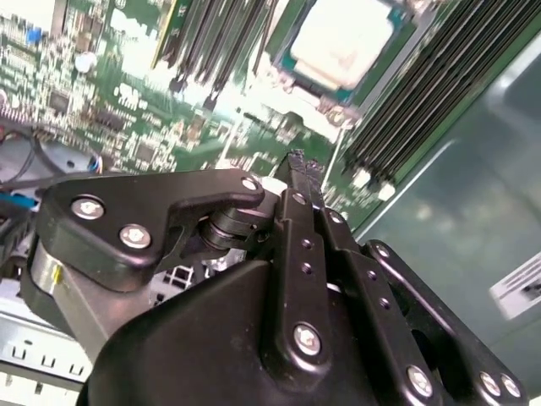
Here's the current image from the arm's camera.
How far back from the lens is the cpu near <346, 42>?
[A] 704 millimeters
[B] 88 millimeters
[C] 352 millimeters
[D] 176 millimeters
D
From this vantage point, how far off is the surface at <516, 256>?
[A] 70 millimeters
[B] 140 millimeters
B
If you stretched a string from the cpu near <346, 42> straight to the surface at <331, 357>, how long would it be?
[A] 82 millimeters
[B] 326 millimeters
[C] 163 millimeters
C
